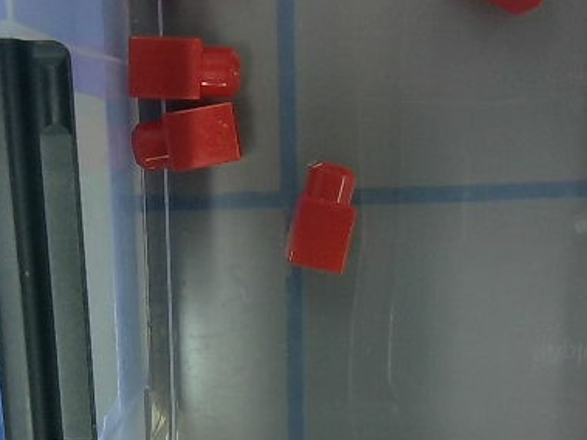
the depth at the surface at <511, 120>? 42.8 cm
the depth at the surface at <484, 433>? 44.9 cm
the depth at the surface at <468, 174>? 43.0 cm
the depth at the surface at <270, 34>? 41.2 cm
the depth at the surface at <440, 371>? 44.2 cm
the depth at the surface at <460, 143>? 42.8 cm
